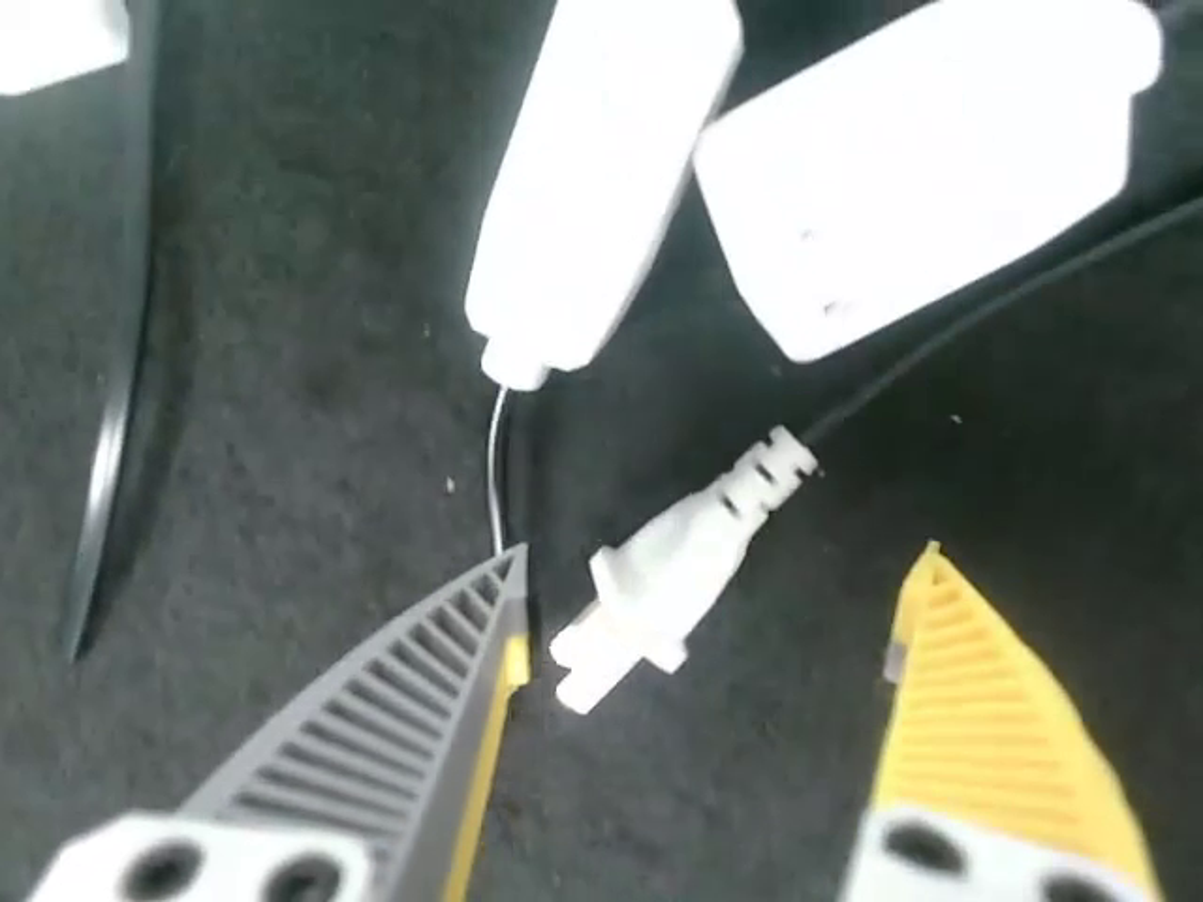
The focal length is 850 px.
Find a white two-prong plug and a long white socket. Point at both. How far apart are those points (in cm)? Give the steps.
White two-prong plug: at (658, 574), depth ≈ 12.9 cm
Long white socket: at (602, 179), depth ≈ 10.6 cm
Difference across the image ≈ 5.3 cm
Depth difference = 12.9 − 10.6 = 2.3 cm
Straight-line distance = √(difference across the image² + depth difference²) = √(5.3² + 2.3²) = 5.8 cm
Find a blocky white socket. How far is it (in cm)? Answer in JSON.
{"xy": [931, 168], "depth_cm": 10.4}
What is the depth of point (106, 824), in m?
0.177
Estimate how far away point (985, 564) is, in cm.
13.4
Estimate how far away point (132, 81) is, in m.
0.142
